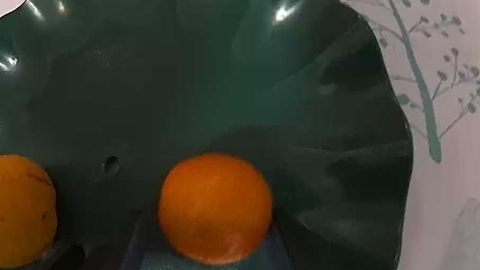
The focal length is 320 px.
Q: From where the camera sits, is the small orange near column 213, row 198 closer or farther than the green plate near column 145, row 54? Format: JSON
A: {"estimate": "closer"}
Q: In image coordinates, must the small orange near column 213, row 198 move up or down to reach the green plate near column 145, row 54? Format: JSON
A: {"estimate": "up"}
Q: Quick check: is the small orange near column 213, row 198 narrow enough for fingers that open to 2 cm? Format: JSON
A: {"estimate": false}
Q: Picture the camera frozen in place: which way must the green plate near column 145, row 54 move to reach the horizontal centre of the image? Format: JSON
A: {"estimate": "right"}
